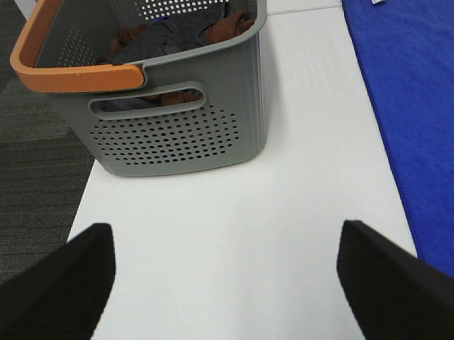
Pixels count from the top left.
remaining stroke from the fingertips to the grey basket seen at (176, 134): 11.1 inches
end effector lateral offset to the grey basket seen at (176, 134): left: 2.0 inches
